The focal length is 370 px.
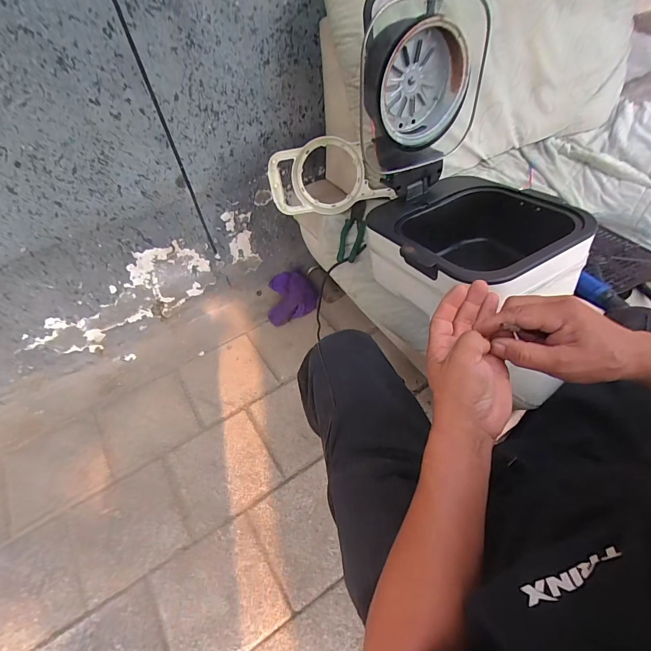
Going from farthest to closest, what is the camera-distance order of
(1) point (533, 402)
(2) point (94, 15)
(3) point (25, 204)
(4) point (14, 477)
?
(4) point (14, 477) → (3) point (25, 204) → (2) point (94, 15) → (1) point (533, 402)

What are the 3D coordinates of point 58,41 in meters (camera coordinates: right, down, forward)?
(-0.474, -0.505, 0.666)

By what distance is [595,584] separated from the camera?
0.623 feet

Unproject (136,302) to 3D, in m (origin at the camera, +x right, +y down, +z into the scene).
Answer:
(-0.561, -0.067, 1.114)

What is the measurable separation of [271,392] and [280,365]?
0.095 m

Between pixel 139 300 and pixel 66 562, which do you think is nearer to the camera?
pixel 66 562

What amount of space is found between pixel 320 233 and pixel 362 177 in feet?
0.533

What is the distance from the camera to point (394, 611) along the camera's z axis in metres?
0.305

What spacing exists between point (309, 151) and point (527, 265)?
1.795ft

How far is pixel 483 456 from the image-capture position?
0.370 meters

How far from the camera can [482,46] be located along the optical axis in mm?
662

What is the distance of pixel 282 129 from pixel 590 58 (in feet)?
2.932

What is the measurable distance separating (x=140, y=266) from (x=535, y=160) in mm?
1167

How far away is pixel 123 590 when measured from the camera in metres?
0.833

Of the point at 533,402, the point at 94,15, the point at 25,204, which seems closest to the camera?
the point at 533,402

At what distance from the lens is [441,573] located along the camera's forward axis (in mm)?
310

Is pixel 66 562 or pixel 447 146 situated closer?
pixel 447 146

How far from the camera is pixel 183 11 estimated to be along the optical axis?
2.362 feet

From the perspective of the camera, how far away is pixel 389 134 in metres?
0.652

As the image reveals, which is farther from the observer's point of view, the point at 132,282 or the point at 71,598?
the point at 132,282

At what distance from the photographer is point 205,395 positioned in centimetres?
113.0

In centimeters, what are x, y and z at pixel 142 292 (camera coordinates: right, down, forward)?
(-53.7, -9.8, 109.8)

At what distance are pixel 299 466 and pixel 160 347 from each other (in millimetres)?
616
